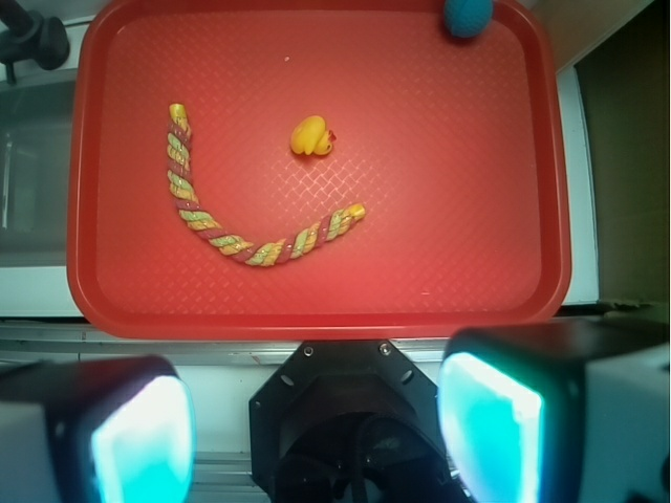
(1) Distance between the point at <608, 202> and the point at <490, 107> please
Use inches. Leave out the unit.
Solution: 5.3
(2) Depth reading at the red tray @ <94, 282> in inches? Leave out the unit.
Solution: 11.1
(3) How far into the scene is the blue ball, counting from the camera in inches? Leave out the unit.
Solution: 10.6
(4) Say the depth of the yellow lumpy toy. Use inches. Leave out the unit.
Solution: 10.8
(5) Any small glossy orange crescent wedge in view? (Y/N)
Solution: N
